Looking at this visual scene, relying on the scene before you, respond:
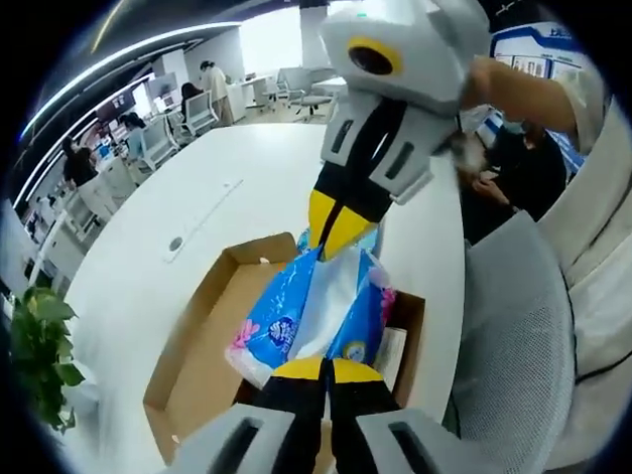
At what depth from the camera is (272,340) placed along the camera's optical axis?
0.394ft

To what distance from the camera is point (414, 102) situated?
0.09 meters

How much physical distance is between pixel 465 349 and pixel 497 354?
69 mm

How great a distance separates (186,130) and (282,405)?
3150mm

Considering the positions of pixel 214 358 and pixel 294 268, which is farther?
pixel 214 358

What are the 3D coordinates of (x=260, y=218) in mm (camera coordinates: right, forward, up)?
(-118, 442, 40)

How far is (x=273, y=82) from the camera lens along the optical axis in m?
3.27

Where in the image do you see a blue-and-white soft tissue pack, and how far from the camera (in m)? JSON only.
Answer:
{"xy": [313, 304], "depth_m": 0.139}

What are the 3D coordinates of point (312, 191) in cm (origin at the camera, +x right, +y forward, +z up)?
(-0.2, 14.5, 3.1)

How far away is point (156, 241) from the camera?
1.450 ft

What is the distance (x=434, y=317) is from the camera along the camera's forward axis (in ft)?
0.89

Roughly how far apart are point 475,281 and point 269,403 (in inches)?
15.50

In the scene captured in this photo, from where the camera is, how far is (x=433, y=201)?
0.44m

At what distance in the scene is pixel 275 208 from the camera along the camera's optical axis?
1.501ft

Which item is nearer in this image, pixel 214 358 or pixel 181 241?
pixel 214 358

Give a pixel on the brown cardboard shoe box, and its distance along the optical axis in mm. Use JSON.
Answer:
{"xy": [202, 343], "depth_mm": 246}

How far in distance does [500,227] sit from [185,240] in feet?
2.14

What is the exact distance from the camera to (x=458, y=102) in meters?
0.08

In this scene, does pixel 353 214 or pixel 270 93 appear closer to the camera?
pixel 353 214
